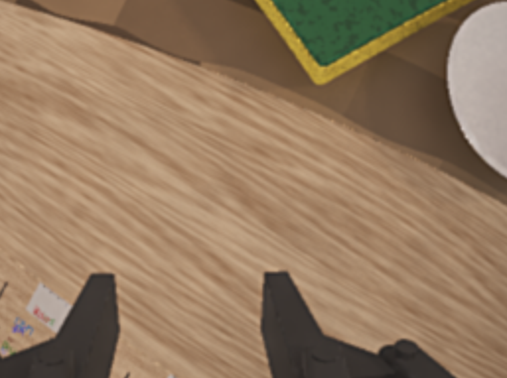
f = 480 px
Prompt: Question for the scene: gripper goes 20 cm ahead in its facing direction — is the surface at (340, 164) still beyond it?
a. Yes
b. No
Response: b.

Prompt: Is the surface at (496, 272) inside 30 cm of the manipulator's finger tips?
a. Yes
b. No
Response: a.

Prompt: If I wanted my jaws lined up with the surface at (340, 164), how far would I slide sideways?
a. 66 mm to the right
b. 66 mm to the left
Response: a.

